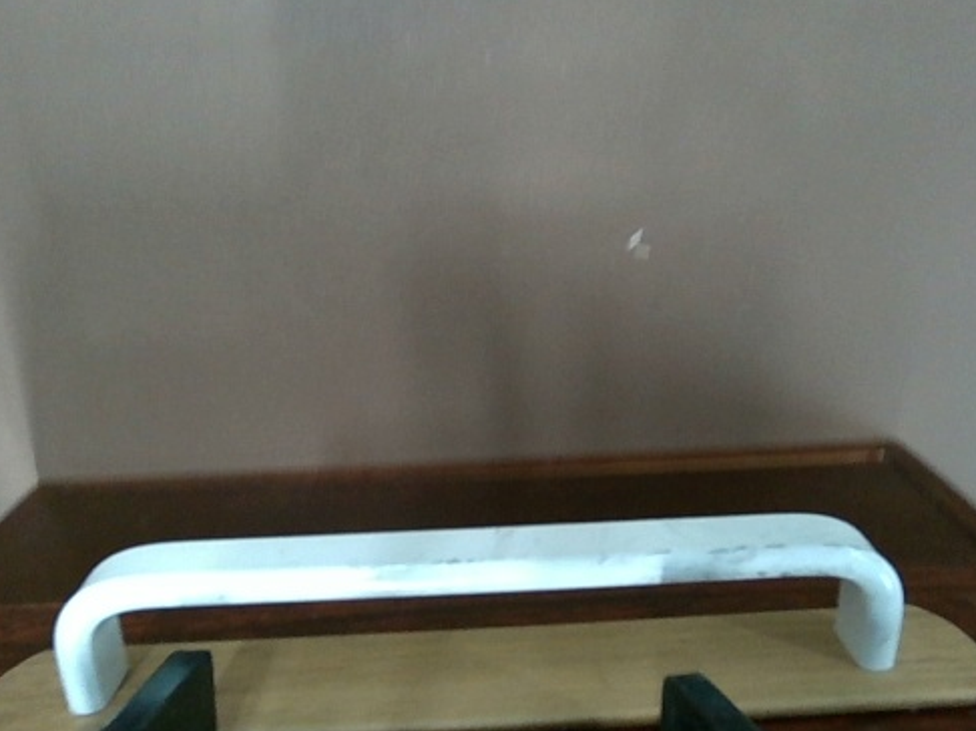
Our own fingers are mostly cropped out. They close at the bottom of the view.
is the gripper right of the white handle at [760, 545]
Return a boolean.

False

